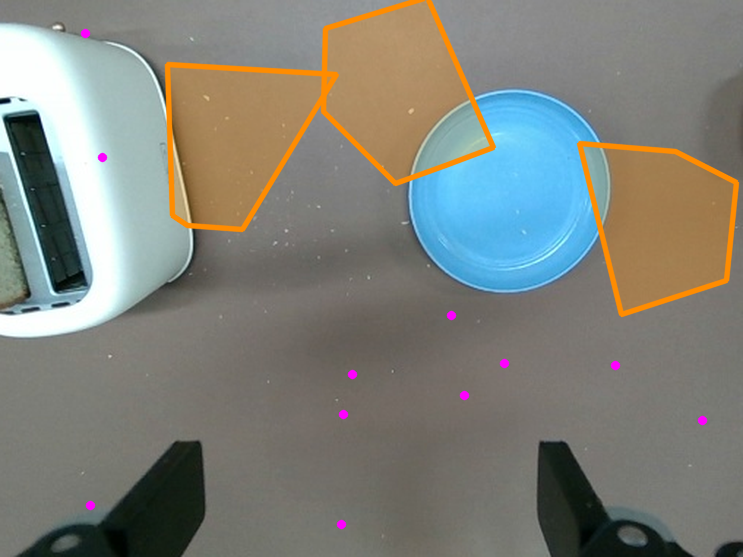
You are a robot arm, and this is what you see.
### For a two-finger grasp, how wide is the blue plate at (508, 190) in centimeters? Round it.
20

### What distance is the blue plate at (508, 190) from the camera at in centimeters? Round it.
57

